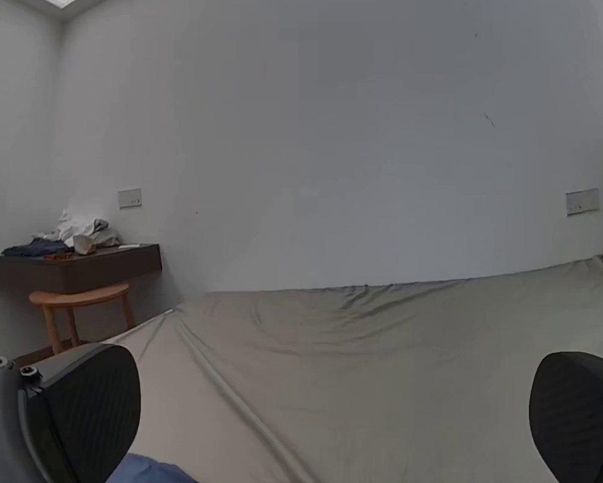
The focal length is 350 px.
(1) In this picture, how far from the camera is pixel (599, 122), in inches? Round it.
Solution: 41 inches
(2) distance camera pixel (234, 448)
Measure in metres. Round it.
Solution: 0.52 metres
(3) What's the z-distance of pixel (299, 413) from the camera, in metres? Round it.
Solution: 0.61 metres
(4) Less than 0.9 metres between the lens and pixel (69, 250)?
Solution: no
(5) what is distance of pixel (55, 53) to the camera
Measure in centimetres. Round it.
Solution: 182 centimetres
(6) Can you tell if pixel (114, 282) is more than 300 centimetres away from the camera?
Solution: no
